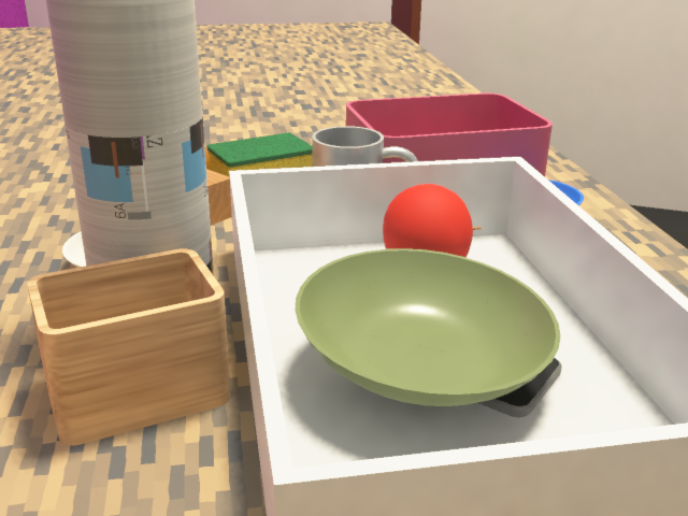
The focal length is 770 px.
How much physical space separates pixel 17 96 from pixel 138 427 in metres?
0.846

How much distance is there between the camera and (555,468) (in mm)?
341

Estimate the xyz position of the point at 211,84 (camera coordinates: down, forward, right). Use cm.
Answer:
(-27.6, 122.6, -21.1)

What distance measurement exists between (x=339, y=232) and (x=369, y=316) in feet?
0.529

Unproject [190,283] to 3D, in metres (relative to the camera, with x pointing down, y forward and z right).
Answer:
(0.017, 0.515, -0.102)

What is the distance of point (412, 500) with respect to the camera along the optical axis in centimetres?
33.4

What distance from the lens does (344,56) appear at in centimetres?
143.0

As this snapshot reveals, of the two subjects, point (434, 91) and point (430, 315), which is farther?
point (434, 91)

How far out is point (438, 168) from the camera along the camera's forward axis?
674 millimetres

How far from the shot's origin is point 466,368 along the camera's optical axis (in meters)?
0.497

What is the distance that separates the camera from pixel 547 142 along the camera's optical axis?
0.798m

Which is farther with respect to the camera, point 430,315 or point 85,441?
point 430,315

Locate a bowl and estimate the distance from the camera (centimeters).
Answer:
(427,326), 53.7 centimeters

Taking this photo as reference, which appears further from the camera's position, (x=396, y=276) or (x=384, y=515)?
(x=396, y=276)

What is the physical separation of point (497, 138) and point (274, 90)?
0.513m

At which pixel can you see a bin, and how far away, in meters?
[131, 349], 0.439 meters

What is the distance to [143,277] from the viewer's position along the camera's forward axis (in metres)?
0.503

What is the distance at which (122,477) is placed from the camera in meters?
0.425

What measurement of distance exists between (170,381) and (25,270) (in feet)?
0.839
